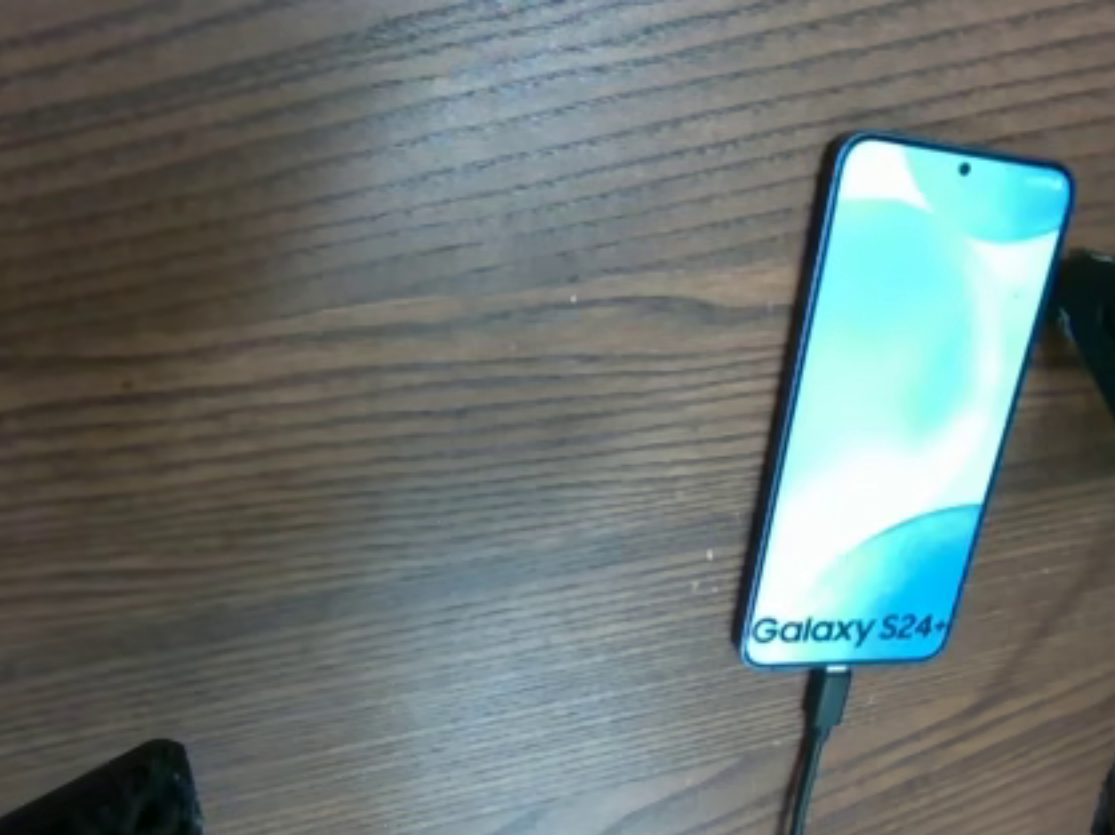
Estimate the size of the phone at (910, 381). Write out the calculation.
True size: about 15.6 cm
Opposite edges: (855, 663), (956, 148)
Size in pixels = sqrt((956 - 855)^2 + (663 - 148)^2) = 525 px
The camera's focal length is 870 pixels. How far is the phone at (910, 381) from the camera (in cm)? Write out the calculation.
Distance = focal length * true size / size in pixels = 870 * 15.6 / 525 = 25.9 cm
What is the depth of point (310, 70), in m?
0.187
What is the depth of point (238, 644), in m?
0.230
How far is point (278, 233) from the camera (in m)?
0.197
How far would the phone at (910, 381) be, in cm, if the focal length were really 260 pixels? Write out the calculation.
Distance = focal length * true size / size in pixels = 260 * 15.6 / 525 = 7.7 cm
